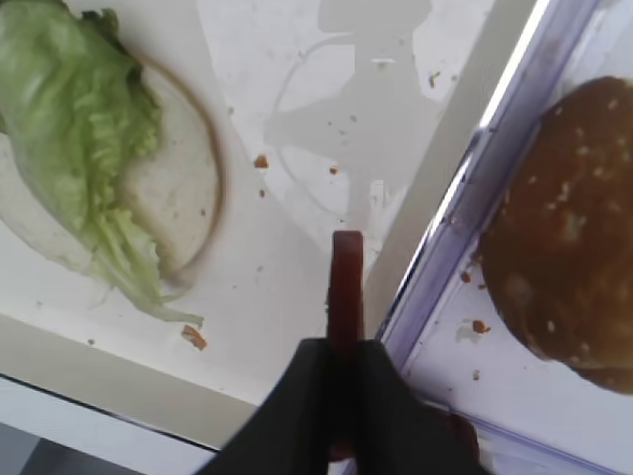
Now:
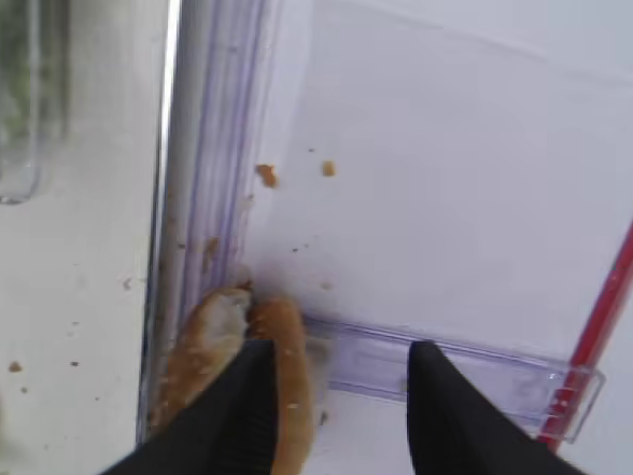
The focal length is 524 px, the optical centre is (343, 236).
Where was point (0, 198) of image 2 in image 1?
out of view
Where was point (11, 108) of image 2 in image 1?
out of view
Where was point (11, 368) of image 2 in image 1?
[253, 164]
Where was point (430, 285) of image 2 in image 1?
out of view
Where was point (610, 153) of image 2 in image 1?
out of view
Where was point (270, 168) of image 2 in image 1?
out of view
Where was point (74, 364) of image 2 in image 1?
[330, 172]
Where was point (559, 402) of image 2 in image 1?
out of view
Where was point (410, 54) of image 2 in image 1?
out of view
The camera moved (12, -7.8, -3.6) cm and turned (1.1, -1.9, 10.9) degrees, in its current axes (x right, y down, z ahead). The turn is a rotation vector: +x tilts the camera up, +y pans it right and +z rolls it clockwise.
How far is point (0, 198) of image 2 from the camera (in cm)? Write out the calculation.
Same point in image 1: out of view, so can't triangulate
Depth by eye ≈ 21.2 cm
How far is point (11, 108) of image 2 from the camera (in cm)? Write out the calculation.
Same point in image 1: out of view, so can't triangulate
Depth by eye ≈ 17.5 cm
